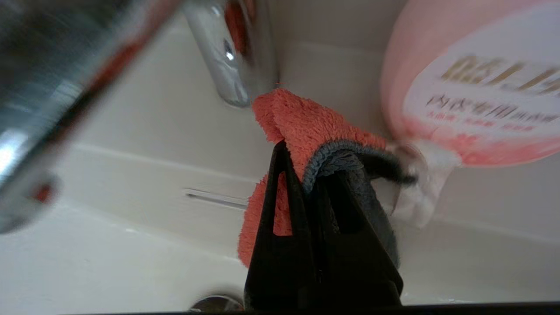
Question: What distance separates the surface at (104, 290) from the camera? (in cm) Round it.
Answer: Close to 28 cm.

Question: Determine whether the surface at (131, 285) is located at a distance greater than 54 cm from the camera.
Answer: No.

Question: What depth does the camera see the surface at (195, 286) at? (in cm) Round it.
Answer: Maybe 28 cm.

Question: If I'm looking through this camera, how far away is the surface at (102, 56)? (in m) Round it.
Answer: 0.08 m.

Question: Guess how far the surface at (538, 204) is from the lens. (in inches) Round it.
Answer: I'd say 6 in.

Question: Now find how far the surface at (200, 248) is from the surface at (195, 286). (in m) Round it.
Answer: About 0.04 m apart.

